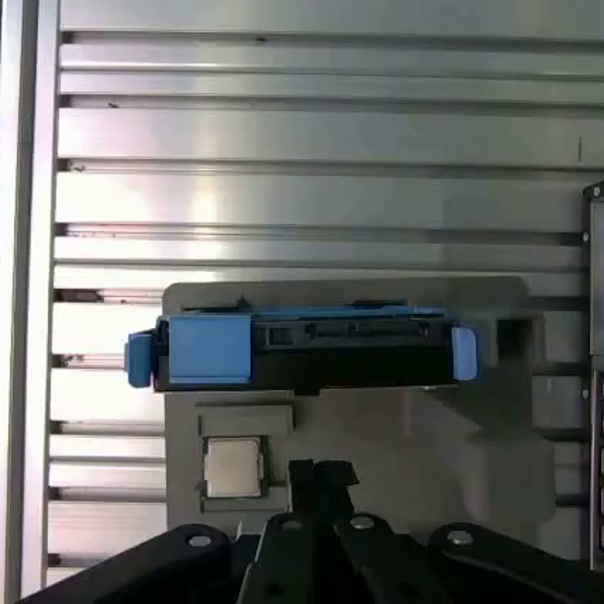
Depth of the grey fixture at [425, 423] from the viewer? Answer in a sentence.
The grey fixture at [425, 423] lies at roughly 32.8 cm from the camera.
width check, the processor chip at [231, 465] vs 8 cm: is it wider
no
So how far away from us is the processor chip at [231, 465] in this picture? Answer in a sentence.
Along the camera's viewing axis, the processor chip at [231, 465] is 31.9 cm out.
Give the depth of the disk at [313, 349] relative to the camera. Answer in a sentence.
In this image, the depth of the disk at [313, 349] is roughly 18.4 cm.
